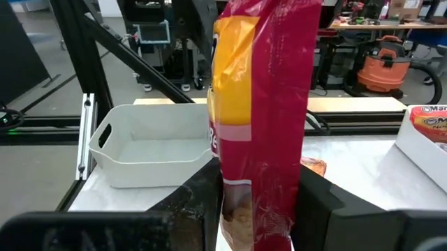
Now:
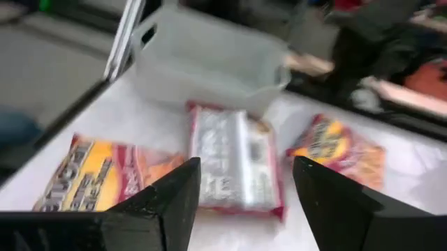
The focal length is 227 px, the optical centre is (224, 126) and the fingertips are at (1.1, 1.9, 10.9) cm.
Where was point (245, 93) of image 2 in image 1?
[192, 159]
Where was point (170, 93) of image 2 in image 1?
[135, 177]
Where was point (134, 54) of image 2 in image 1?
[95, 158]
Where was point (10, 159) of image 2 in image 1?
out of view
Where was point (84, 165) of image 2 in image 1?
out of view
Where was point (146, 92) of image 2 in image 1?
[115, 182]
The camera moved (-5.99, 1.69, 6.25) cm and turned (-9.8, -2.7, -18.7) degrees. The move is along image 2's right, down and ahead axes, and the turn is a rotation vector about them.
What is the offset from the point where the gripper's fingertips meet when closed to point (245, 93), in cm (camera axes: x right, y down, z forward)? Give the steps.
In image 1: (192, 159)
Lens distortion: small
Without the rotation = (192, 159) rotated by (9.8, 2.7, 18.7) degrees = (200, 110)
Shift in x = 200 − 245 = -45 px
Pixels from centre = 200 − 224 = -24 px
Depth = (focal length × move right − pixels from centre × move ahead) / shift = (227 × (-5.99) − (-24) × 6.25) / (-45) = (-1359.73 − (-150)) / (-45) = -1209.73 / (-45) = 26.9 cm
Right of the camera = (x − centre x) × depth / focal length = (245 − 224) × 26.9 / 227 = 2.5 cm
Down from the camera = (y − centre y) × depth / focal length = (93 − 126) × 26.9 / 227 = -3.9 cm
From the fingertips = (right, down, depth) − fingertips = (2.5, -3.9, 26.9) − (1.1, 1.9, 10.9) = (1.4, -5.8, 16.0) cm
Between the fingers? no
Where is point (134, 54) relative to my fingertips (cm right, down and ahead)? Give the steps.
In image 1: (95, 158)
Lens distortion: small
Without the rotation = (95, 158) rotated by (9.8, 2.7, 18.7) degrees = (111, 79)
Shift in y = 79 − 54 = 25 px
Pixels from centre = 79 − 126 = -47 px
Depth = (focal length × move down − pixels from centre × move ahead) / shift = (227 × 1.69 − (-47) × 6.25) / 25 = (383.63 − (-293.75)) / 25 = 677.38 / 25 = 27.1 cm
Right of the camera ≈ -10.9 cm
Down from the camera ≈ -8.7 cm
From the fingertips = (right, down, depth) − fingertips = (-10.9, -8.7, 27.1) − (1.1, 1.9, 10.9) = (-12.0, -10.6, 16.2) cm
Between the fingers? no
